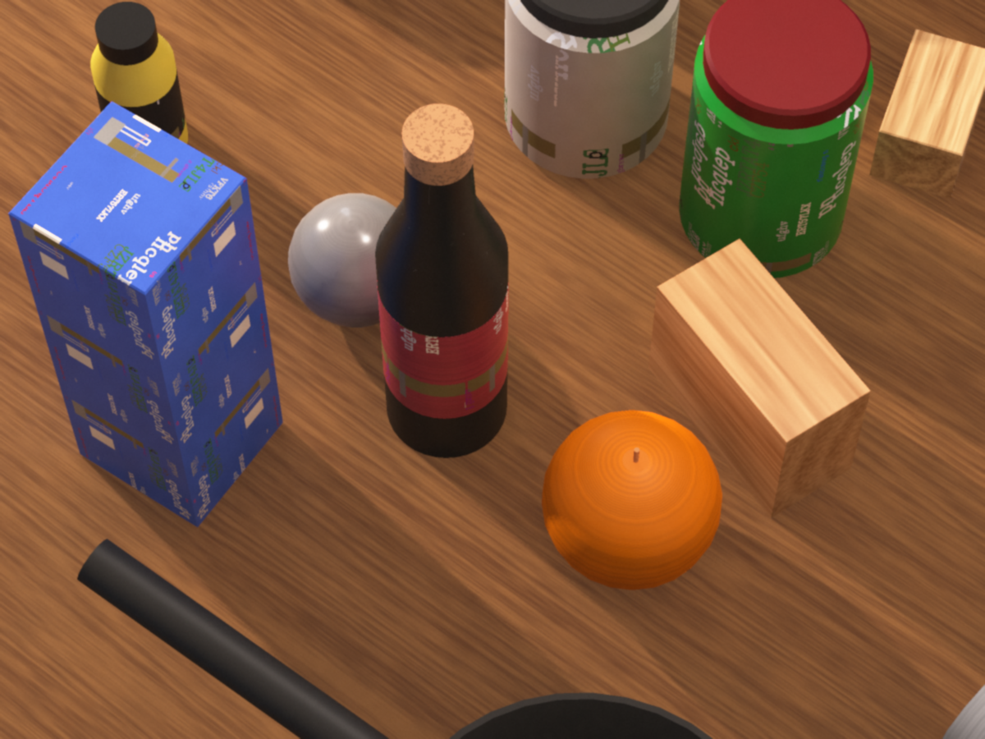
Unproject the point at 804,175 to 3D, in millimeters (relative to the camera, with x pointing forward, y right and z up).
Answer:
(1207, 149, 93)

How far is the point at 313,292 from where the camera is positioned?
123.7 cm

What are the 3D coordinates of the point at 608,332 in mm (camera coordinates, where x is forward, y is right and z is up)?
(1276, 59, 18)

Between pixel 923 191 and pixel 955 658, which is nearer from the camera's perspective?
pixel 955 658

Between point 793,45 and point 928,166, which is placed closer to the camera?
point 793,45

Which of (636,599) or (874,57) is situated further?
(874,57)

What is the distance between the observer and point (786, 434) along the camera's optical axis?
3.802 ft

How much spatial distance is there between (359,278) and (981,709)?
1.233 feet

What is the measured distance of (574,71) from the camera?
123.8 centimetres

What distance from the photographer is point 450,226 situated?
108.9cm

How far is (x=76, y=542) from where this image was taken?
1.22 m

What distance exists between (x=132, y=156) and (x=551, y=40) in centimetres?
24.8

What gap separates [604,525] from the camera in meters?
1.15

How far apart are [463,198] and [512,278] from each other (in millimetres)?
217

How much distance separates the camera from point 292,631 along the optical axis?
1.19 metres

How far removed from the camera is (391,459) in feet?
4.07

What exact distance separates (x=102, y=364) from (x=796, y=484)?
33.4 cm
